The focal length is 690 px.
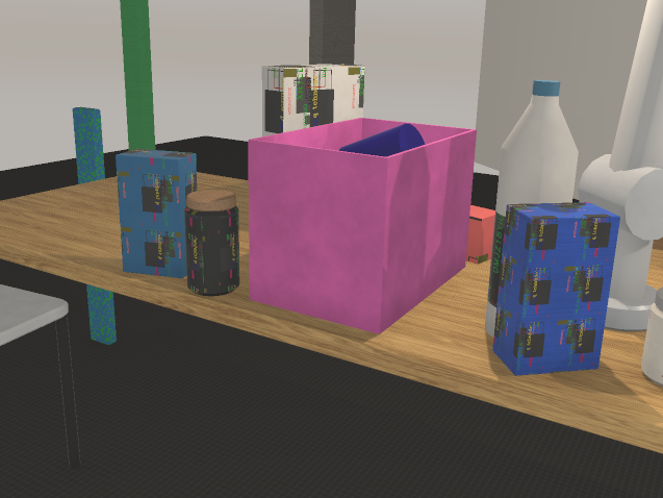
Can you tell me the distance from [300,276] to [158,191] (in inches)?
10.03

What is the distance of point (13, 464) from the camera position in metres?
1.866

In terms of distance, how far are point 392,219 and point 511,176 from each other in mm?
148

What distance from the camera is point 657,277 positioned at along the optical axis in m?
1.066

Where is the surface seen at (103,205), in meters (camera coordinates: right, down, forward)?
(-0.458, -0.087, 1.401)

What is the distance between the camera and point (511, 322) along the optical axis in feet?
2.482

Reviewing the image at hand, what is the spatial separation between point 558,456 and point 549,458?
3.1 cm

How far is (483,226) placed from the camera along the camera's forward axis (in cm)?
109.3

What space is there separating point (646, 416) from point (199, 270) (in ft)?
1.889

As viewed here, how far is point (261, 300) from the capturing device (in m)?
0.937

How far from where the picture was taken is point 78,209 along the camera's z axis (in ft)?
4.483

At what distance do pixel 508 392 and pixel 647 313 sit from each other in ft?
0.837

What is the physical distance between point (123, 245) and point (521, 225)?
0.594 m

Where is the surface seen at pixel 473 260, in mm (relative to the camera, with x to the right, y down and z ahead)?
(231, 19, 1114)

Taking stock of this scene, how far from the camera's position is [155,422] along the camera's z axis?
206.1 centimetres

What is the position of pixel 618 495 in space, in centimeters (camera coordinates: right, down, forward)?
(74.1, 63.5, 176.6)

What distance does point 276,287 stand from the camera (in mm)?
917

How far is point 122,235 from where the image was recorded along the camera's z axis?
102.3 centimetres
